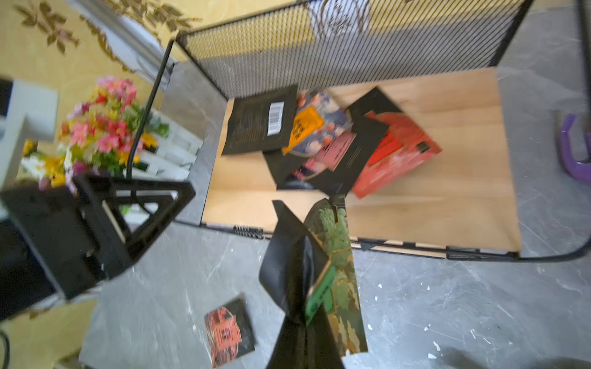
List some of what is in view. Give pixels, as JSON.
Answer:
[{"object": "green-printed tea bag", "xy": [341, 287]}]

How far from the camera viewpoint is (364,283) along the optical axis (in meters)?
0.32

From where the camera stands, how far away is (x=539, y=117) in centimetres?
31.2

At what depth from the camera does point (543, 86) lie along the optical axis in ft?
1.05

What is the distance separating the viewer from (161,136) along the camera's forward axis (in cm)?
40.8

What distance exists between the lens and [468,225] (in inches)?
6.36

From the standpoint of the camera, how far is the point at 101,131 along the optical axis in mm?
332

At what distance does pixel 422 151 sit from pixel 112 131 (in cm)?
44.2

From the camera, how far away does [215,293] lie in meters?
0.38

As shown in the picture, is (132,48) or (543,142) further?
(132,48)

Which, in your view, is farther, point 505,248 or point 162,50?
point 162,50

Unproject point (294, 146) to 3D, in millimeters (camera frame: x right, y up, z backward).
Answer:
(-6, 37, -213)

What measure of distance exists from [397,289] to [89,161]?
507 mm

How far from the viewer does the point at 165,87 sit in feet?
2.01

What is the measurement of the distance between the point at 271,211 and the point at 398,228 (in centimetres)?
11.9

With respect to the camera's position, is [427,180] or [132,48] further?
[132,48]

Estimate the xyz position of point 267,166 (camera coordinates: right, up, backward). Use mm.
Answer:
(-38, 20, -233)

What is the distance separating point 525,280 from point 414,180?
0.24 m
